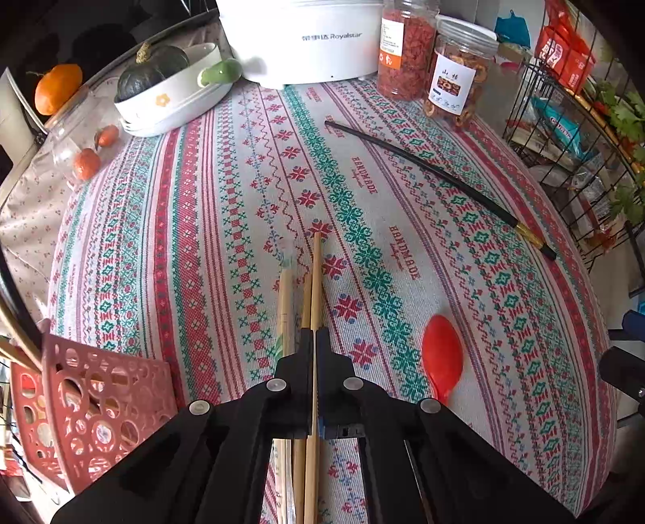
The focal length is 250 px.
What distance is the worktop seen at (202, 226) from the camera at? Reply in plain English.
About 17.9 centimetres.
Work out how far pixel (477, 329) is from the camera's viewpoint. Reply in plain English.
Maybe 13.4 centimetres.
Give the depth of pixel (164, 203) relative to the camera. Reply in plain English.
About 19.2 centimetres.
Length of the straight line joining pixel (224, 73) and pixel (151, 94)? Reply in plain English.
About 8.7 centimetres, straight-line.
What's the spatial distance between pixel (477, 329) and the worktop seen at (202, 226)? Reply in plain English.
That's roughly 21.3 centimetres.
